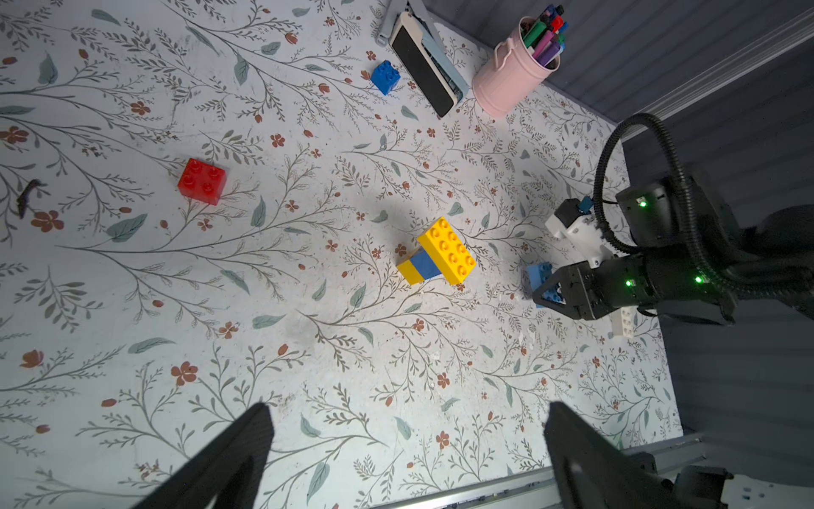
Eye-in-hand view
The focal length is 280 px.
<question>What's the remaining forward stroke to the blue toy block at (386, 76)? Tell me briefly.</question>
<answer>42.4 cm forward.</answer>
<question>What's the remaining forward stroke to the yellow brick at (445, 248)? Tell me briefly.</question>
<answer>20.7 cm forward.</answer>
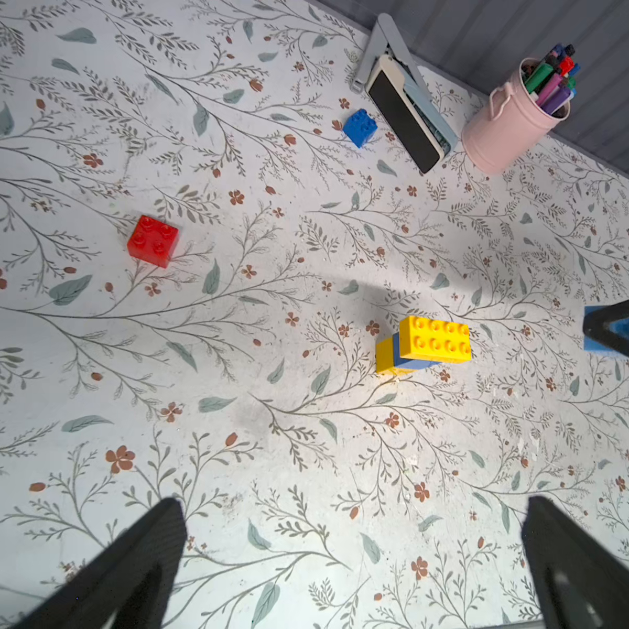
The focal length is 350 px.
<question>What's the remaining forward stroke to the blue toy block at (360, 125)? Tell me briefly.</question>
<answer>44.1 cm forward.</answer>
<question>What's the remaining forward stroke to the yellow brick at (433, 339)? Tell me briefly.</question>
<answer>20.1 cm forward.</answer>
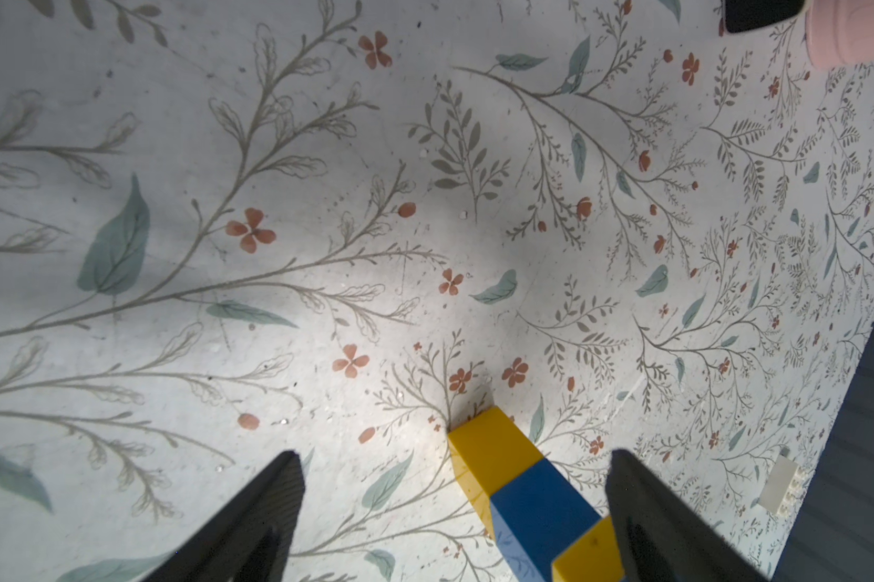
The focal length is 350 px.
<question>What's the remaining forward stroke to the blue block at (541, 513)? Tell me briefly.</question>
<answer>2.1 cm forward.</answer>
